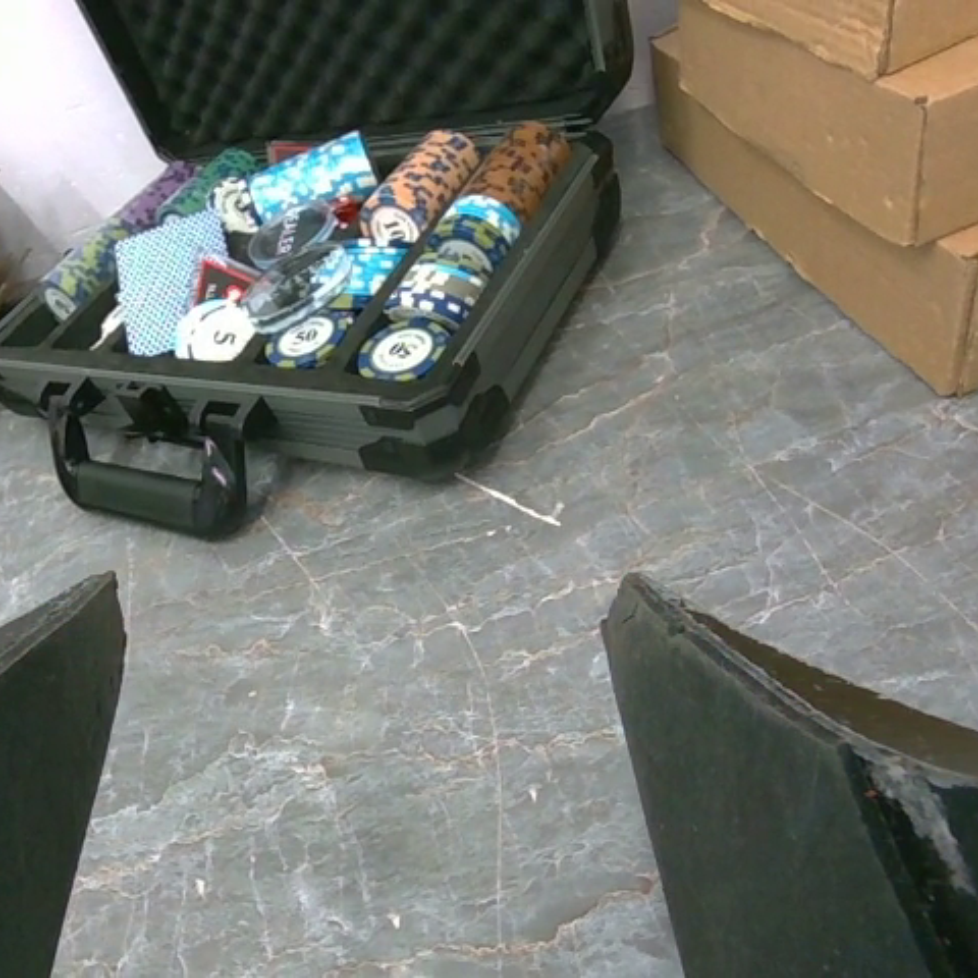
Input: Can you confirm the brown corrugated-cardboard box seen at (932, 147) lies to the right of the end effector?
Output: Yes
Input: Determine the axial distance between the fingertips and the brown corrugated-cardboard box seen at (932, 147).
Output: 16.9 cm
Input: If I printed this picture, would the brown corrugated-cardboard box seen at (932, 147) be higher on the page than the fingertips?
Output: Yes
